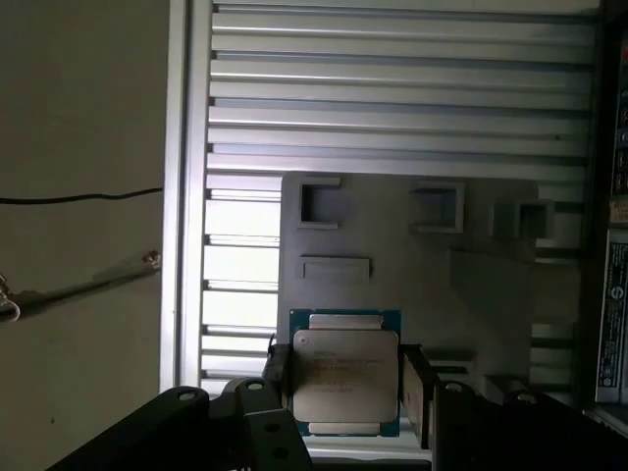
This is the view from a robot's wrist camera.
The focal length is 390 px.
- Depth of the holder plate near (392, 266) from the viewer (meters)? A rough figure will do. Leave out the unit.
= 0.33
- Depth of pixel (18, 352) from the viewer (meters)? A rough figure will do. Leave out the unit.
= 1.19
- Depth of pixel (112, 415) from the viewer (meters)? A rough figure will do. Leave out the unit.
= 1.20
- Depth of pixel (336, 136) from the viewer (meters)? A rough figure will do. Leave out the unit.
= 0.33
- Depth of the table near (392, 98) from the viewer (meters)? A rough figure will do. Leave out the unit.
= 0.33
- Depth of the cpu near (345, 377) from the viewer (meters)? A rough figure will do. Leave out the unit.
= 0.16
